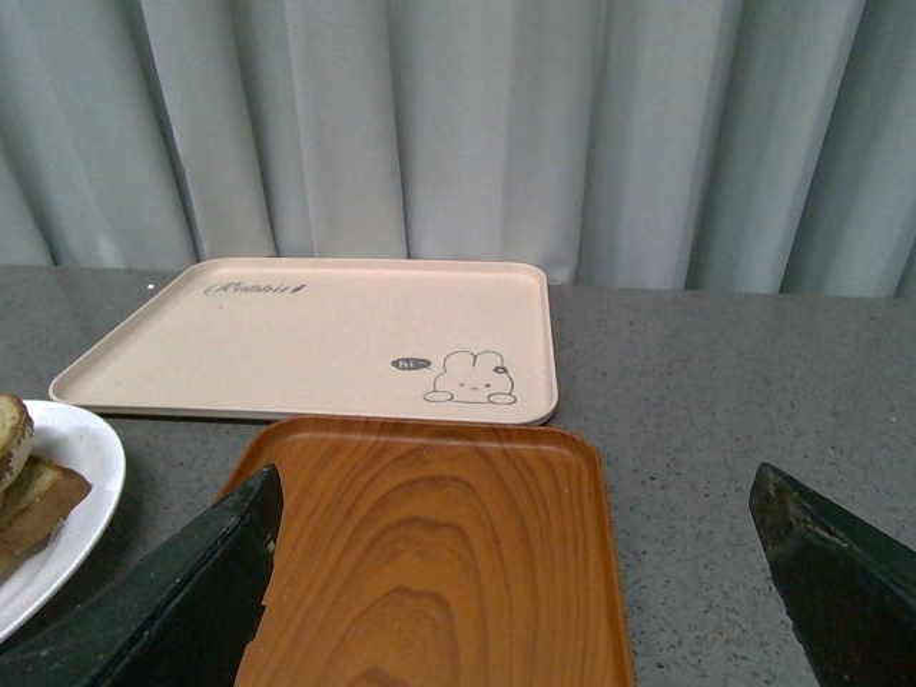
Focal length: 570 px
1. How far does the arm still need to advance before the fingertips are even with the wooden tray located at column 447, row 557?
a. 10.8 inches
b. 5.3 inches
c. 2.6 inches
b
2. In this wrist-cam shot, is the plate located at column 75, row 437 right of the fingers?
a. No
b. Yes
a
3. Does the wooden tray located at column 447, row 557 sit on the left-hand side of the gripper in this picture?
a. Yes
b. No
a
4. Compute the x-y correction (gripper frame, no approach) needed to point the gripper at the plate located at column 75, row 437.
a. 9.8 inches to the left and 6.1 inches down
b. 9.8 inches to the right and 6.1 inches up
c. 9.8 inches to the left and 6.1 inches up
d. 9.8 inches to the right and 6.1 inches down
a
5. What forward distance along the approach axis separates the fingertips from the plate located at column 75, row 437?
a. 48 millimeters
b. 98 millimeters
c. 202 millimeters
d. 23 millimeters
c
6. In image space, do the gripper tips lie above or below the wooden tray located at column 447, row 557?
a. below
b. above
b
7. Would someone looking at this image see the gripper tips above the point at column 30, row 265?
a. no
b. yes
a
